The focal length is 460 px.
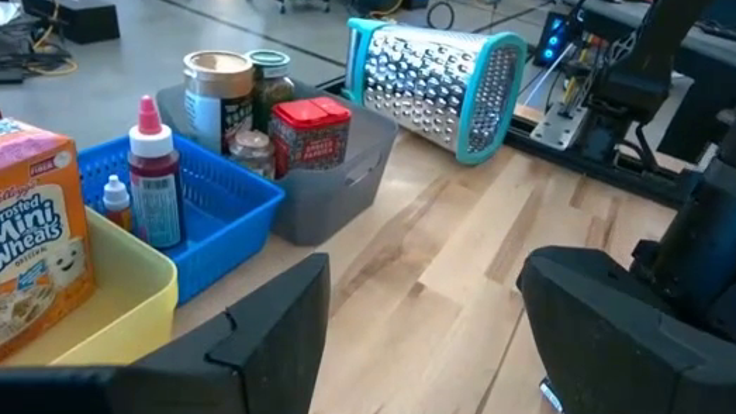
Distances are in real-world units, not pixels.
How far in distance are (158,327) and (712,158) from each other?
29.8cm

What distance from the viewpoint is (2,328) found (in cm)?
26.3

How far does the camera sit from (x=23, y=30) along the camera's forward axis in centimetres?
259.5

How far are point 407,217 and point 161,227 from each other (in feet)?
0.723

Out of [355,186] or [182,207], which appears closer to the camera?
[182,207]

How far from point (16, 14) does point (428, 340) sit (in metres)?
3.189

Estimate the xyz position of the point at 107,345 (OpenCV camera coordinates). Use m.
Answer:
(-0.129, 0.069, 0.232)

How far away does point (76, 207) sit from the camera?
27.9cm

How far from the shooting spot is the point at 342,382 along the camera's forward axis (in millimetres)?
296

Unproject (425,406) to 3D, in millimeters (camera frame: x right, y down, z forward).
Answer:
(37, 126, 290)

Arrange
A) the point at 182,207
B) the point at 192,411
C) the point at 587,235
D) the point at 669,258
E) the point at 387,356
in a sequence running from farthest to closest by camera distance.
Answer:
the point at 587,235 > the point at 182,207 > the point at 387,356 > the point at 669,258 > the point at 192,411

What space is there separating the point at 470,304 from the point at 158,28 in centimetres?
344.2

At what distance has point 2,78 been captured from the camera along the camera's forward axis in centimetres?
226.8

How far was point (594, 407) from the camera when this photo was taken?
77 mm

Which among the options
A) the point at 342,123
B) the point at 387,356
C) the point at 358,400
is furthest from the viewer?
the point at 342,123

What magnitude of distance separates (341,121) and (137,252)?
0.218 m

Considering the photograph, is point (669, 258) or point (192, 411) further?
point (669, 258)

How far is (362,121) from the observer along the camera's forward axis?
0.456 metres

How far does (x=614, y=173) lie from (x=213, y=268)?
49.5 cm

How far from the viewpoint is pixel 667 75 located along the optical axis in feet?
1.593

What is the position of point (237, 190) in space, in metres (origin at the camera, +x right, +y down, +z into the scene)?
(-0.107, -0.014, 0.380)

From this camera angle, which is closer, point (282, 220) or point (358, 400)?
point (358, 400)

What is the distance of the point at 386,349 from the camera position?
322 millimetres
